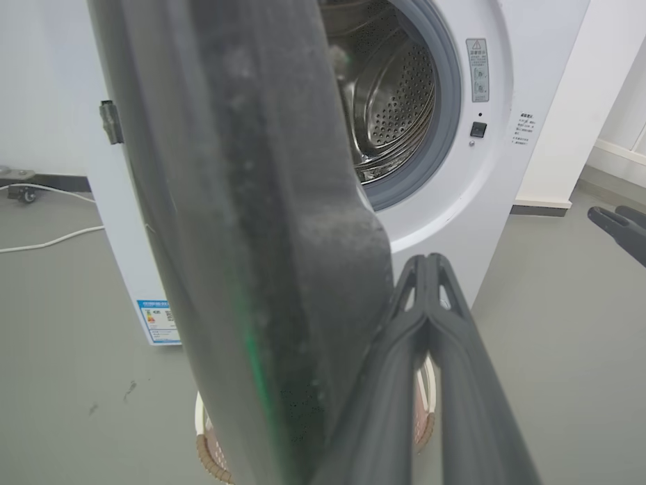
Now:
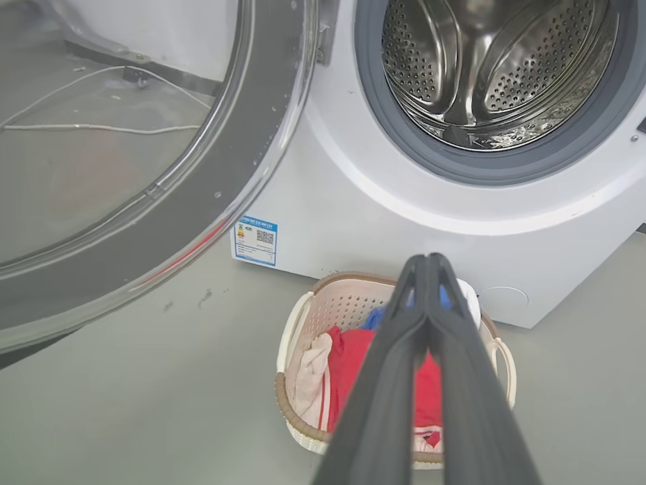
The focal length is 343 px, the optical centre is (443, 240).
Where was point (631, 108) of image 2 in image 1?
[458, 120]
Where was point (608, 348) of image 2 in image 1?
[540, 327]
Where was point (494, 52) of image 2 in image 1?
[361, 94]
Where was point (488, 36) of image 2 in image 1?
[352, 83]
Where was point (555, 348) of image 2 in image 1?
[490, 341]
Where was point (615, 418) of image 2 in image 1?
[557, 388]
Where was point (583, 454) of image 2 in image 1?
[532, 429]
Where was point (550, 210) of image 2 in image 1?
[430, 220]
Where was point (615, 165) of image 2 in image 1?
[467, 168]
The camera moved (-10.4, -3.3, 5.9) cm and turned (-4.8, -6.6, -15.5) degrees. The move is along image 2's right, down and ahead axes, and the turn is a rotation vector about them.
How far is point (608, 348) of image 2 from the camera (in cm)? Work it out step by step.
Same point in image 1: (540, 327)
Lens distortion: small
With the camera's turn undone = (540, 327) rotated by (4.8, 6.6, 15.5) degrees = (557, 328)
Parallax in x = 557 - 608 = -51 px
Pixels from centre = 557 - 443 = 114 px
Depth = (focal length × move right - pixels from centre × move ahead) / parallax = (343 × (-10.4) - 114 × 5.9) / (-51) = (-3567.2 - 672.6) / (-51) = -4239.8 / (-51) = 83.1 cm
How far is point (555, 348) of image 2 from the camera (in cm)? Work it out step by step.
Same point in image 1: (490, 341)
Lens distortion: small
With the camera's turn undone = (490, 341) rotated by (4.8, 6.6, 15.5) degrees = (504, 326)
Parallax in x = 504 - 555 = -51 px
Pixels from centre = 504 - 443 = 61 px
Depth = (focal length × move right - pixels from centre × move ahead) / parallax = (343 × (-10.4) - 61 × 5.9) / (-51) = (-3567.2 - 359.9) / (-51) = -3927.1 / (-51) = 77.0 cm
